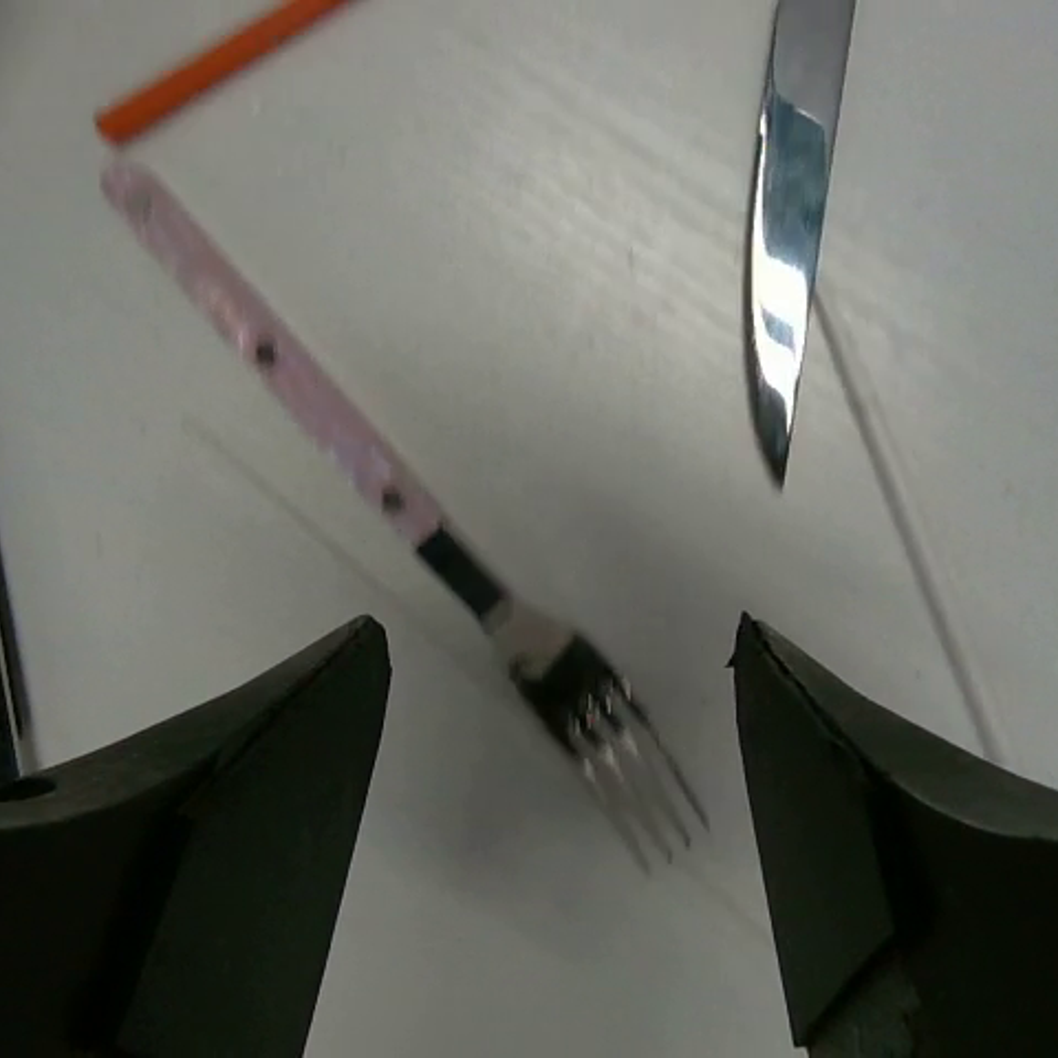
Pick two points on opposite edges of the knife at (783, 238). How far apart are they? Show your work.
Physical size ≈ 1.7 cm
Edges: (749, 233), (821, 244)
Apparent size = √((821 - 749)² + (244 - 233)²) = 73 px
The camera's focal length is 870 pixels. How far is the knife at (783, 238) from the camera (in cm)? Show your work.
Distance = focal length · physical size / apparent size = 870 · 1.7 / 73 = 20.3 cm
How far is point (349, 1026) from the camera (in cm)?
24.9
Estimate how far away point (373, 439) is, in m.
0.215
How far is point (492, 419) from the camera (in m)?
0.216
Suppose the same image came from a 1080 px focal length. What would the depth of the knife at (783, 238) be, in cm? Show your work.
Distance = focal length · physical size / apparent size = 1080 · 1.7 / 73 = 25.2 cm
